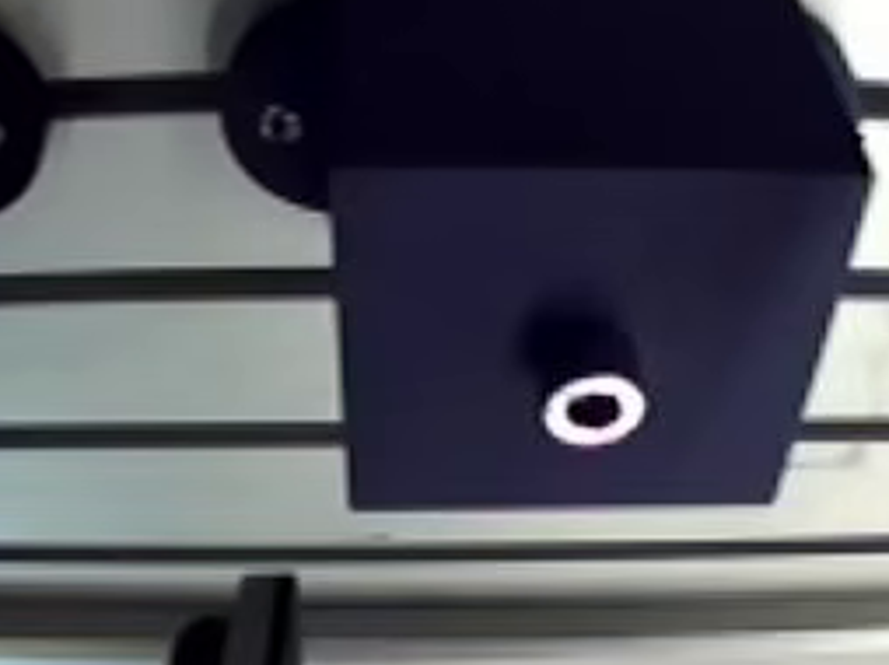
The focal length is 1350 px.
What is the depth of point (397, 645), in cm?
37.7
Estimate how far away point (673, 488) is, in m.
0.22
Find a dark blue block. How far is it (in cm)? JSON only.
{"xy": [600, 159], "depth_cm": 17.3}
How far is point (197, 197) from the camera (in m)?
0.27
